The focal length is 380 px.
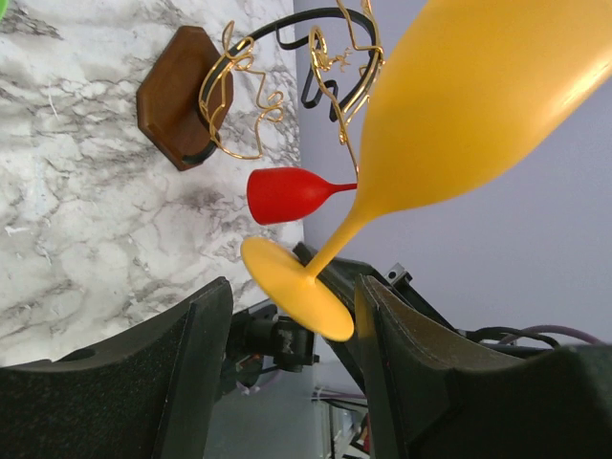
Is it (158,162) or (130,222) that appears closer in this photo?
(130,222)

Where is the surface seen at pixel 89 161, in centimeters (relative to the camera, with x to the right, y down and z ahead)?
(-25.1, -8.4, 42.4)

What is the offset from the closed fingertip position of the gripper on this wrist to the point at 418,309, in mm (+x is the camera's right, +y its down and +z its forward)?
(80, 32, 102)

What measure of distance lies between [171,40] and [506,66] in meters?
0.527

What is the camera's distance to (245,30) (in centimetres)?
69.5

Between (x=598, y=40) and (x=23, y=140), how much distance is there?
1.462ft

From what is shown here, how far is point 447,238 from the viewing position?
0.801m

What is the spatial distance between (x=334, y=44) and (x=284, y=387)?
0.791 meters

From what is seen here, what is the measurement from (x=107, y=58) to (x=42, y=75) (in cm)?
8.6

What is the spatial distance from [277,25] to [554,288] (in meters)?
0.690

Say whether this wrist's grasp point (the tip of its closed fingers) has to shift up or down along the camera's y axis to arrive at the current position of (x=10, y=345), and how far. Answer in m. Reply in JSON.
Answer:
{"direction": "down", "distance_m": 0.087}

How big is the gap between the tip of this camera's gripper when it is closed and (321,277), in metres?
0.065

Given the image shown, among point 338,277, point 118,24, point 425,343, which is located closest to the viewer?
point 425,343

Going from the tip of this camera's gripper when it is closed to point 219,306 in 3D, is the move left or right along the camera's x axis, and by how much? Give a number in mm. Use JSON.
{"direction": "left", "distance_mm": 23}

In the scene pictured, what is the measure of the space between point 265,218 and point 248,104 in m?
0.283

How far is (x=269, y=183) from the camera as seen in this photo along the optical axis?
51.7 centimetres

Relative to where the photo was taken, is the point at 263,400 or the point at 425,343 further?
the point at 263,400

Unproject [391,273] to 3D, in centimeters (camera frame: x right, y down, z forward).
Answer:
(6.0, 2.8, 27.4)

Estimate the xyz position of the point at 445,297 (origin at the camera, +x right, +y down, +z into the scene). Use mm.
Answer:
(296, 138, 816)

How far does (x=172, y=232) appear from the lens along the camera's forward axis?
0.536 meters

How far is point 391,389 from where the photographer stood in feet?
0.269

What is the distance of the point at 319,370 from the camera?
973mm

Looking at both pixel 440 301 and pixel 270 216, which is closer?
pixel 270 216

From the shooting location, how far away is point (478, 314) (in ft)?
2.585

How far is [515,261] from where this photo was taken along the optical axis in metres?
0.747

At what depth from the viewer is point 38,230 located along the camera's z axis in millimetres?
374

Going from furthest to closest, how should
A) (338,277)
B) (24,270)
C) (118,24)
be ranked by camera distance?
(118,24) → (24,270) → (338,277)
